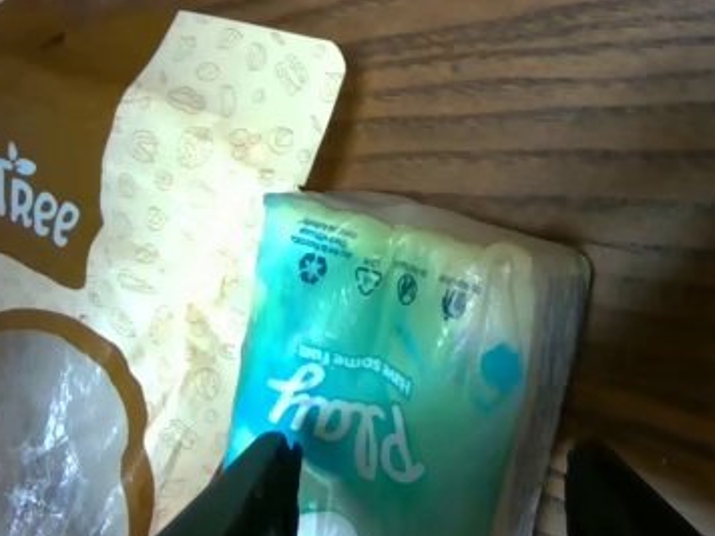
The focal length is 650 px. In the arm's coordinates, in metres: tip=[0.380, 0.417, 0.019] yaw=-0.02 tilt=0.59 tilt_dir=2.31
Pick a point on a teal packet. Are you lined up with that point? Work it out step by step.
Teal packet: at (416, 320)
Where the gripper would land: (446, 468)
Offset right in the picture ≈ -0.003 m
Offset up in the picture ≈ 0.022 m
Picture right, in the arm's axes = (cos(yaw), sin(yaw)) = (cos(-0.02), sin(-0.02)) = (1.000, -0.020)
Picture up, in the arm's axes = (-sin(yaw), cos(yaw)) = (0.020, 1.000)
Move = offset right · picture right + offset up · picture up = -0.003 · (1.000, -0.020) + 0.022 · (0.020, 1.000) = (-0.003, 0.022) m
New position = tip + move = (0.380, 0.417) + (-0.003, 0.022) = (0.377, 0.439) m
Length of the move = √((-0.003)² + 0.022²) = 0.022 m
Lined up (within 0.02 m)? 0.022 ≥ 0.02, so no
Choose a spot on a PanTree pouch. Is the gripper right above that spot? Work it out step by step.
PanTree pouch: at (67, 149)
Where the gripper would land: (446, 468)
Offset right in the picture ≈ -0.090 m
Offset up in the picture ≈ 0.051 m
Picture right, in the arm's axes = (cos(yaw), sin(yaw)) = (cos(-0.02), sin(-0.02)) = (1.000, -0.020)
Picture up, in the arm's axes = (-sin(yaw), cos(yaw)) = (0.020, 1.000)
Move = offset right · picture right + offset up · picture up = -0.090 · (1.000, -0.020) + 0.051 · (0.020, 1.000) = (-0.089, 0.053) m
New position = tip + move = (0.380, 0.417) + (-0.089, 0.053) = (0.291, 0.470) m
Length of the move = √((-0.089)² + 0.053²) = 0.104 m
Lined up (within 0.02 m)? 0.104 ≥ 0.02, so no
